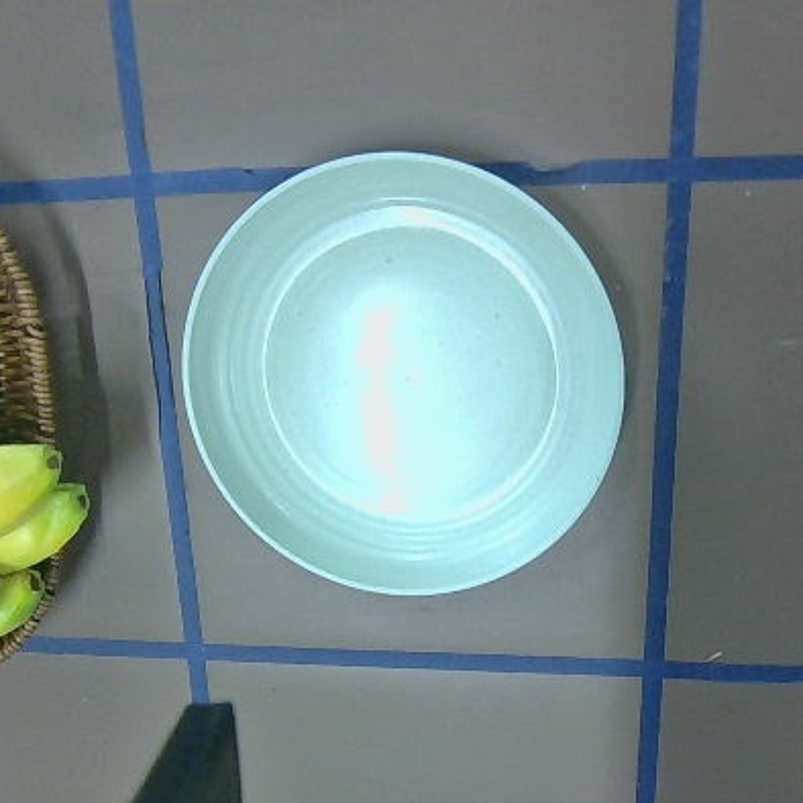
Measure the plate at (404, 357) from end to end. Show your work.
Actual size ≈ 20.0 cm
Endpoints: (403, 153), (403, 594)
Size in pixels = 594 - 153 = 441 px
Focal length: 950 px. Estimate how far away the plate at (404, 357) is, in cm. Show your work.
Depth = focal length * actual size / size in pixels = 950 * 20.0 / 441 = 43.1 cm
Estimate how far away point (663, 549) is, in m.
0.455
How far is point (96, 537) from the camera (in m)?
0.490
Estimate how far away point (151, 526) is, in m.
0.484
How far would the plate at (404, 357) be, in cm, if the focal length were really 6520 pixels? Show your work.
Depth = focal length * actual size / size in pixels = 6520 * 20.0 / 441 = 295.7 cm
